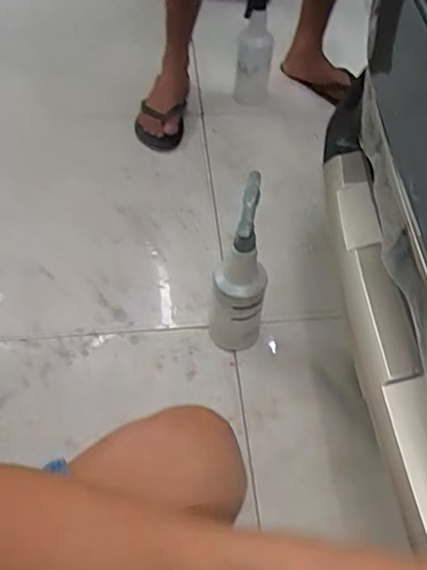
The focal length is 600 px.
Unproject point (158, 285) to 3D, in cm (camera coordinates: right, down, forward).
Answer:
(-10.2, 0.1, 112.1)

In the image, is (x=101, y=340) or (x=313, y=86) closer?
(x=101, y=340)

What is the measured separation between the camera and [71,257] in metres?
1.160

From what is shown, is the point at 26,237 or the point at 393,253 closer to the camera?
the point at 393,253

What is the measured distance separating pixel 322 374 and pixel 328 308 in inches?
4.83

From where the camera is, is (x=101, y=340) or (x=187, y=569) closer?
(x=187, y=569)

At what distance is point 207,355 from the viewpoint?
104.4 cm

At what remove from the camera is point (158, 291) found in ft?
3.640

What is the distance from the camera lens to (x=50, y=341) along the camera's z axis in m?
1.051

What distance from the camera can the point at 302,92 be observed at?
164.0 cm

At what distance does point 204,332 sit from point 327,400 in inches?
9.58

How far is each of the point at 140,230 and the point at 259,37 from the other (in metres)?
0.571

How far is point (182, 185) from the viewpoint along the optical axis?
4.326 feet

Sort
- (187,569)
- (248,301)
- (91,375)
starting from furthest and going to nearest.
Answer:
(91,375) > (248,301) > (187,569)

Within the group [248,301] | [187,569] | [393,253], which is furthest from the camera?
[248,301]

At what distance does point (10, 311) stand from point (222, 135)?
637mm

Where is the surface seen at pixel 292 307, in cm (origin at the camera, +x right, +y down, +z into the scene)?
(14.8, 4.2, 111.2)

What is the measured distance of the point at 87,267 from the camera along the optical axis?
1.144 meters

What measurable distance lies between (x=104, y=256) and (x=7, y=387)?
300 mm

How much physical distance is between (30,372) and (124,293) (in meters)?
0.214

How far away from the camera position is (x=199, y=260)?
117.3 cm

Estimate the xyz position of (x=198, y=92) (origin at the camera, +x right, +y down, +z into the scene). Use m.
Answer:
(-0.040, -0.522, 1.616)

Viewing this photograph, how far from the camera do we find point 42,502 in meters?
0.340
